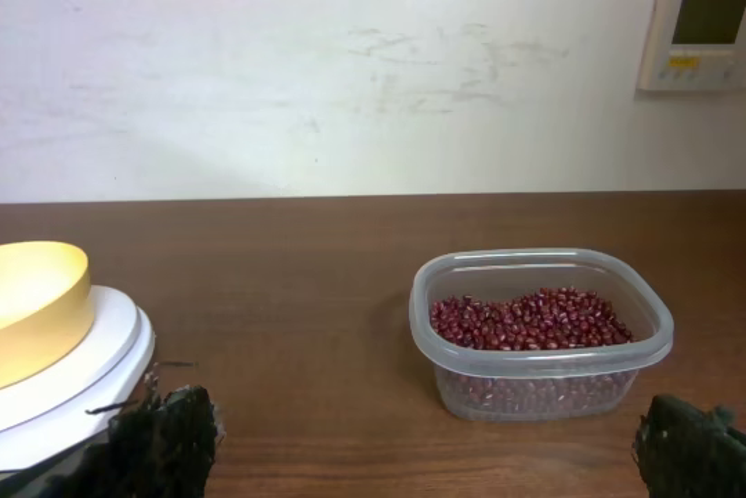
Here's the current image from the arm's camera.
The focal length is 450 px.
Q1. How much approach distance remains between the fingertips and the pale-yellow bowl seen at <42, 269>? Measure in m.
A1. 0.217

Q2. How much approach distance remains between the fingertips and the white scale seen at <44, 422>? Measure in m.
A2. 0.124

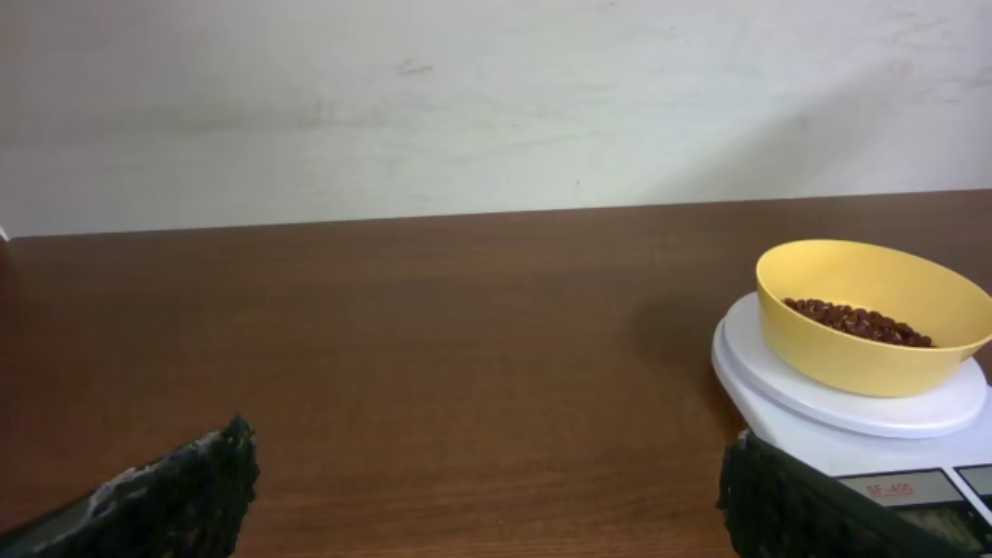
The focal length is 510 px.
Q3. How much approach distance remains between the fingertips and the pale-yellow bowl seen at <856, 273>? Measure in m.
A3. 0.242

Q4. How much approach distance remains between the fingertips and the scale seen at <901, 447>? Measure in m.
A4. 0.134

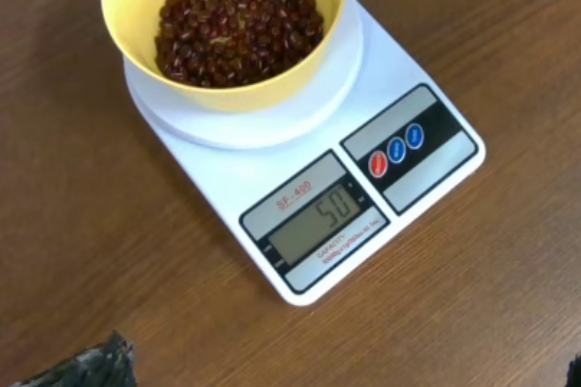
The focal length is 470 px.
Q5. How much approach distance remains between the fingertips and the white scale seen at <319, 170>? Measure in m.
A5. 0.183

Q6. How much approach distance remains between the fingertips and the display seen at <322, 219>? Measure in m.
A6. 0.167

